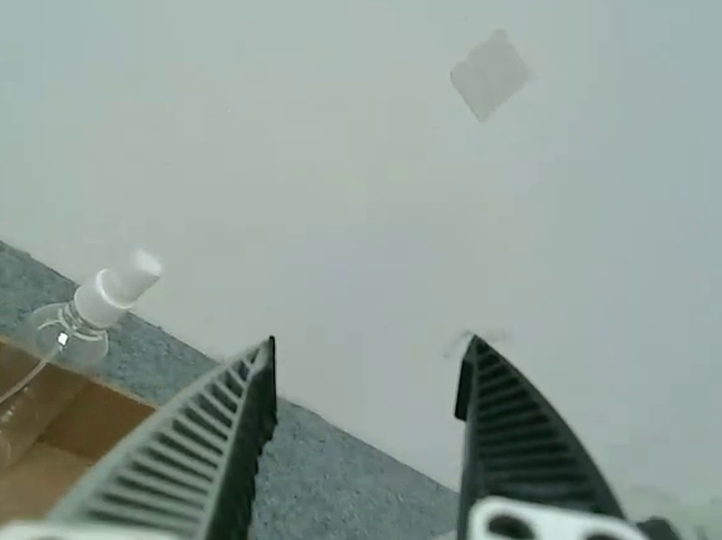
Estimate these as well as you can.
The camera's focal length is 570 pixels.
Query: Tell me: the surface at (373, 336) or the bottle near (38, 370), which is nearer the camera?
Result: the bottle near (38, 370)
